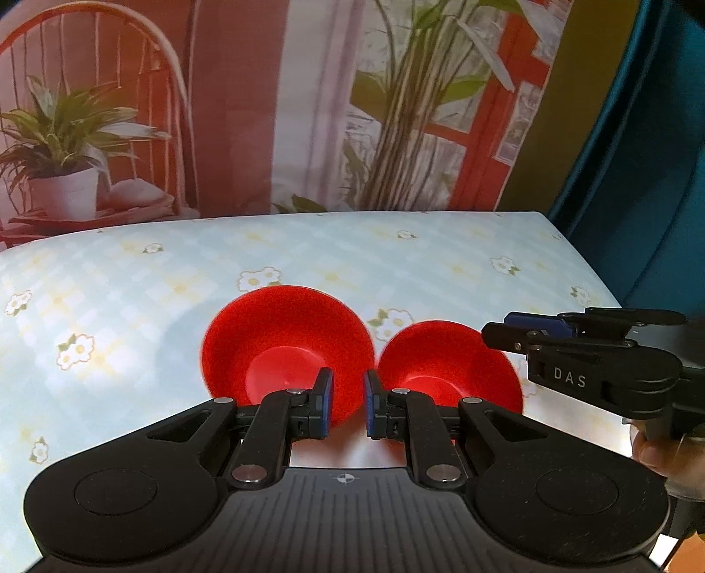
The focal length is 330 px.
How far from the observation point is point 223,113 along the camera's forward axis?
13.20 inches

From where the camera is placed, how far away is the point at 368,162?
0.428 metres

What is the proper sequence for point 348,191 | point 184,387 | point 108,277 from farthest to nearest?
point 348,191
point 108,277
point 184,387

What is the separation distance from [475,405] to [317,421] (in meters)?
0.047

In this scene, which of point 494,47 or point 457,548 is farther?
point 494,47

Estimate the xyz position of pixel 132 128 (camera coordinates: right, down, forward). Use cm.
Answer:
(-26.6, -20.2, 30.6)

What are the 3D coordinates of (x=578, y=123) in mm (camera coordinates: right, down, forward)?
(425, -303, 422)

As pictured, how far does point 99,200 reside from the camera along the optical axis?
0.357m

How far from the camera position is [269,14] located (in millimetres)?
249

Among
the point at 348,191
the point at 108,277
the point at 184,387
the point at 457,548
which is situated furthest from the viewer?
the point at 348,191

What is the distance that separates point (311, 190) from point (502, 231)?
0.291 m

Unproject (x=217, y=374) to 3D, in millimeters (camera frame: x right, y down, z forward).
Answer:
(-83, 55, 195)

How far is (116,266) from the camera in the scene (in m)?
0.292

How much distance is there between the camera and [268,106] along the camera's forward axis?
1.128 feet

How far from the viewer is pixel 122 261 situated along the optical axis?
299mm

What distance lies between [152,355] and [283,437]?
222mm

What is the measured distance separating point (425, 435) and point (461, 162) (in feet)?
1.502

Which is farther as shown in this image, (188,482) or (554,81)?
(554,81)

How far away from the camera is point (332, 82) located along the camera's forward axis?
13.15 inches

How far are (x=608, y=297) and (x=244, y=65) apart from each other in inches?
23.76

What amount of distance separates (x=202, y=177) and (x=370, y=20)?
297 millimetres

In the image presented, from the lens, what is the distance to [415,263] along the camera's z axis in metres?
0.362

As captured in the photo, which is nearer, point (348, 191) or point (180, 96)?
point (180, 96)
